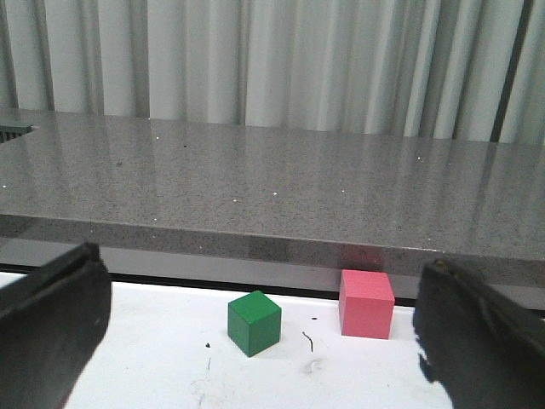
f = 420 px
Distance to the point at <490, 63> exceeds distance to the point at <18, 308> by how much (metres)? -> About 0.997 m
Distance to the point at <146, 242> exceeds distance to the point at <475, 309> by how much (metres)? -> About 0.524 m
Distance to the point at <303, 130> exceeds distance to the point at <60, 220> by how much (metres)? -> About 0.546 m
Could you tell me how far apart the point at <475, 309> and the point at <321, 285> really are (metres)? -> About 0.540 m
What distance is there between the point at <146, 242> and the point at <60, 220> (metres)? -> About 0.126 m
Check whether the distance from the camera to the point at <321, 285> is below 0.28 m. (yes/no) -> No
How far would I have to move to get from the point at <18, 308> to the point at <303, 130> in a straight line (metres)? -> About 1.100 m
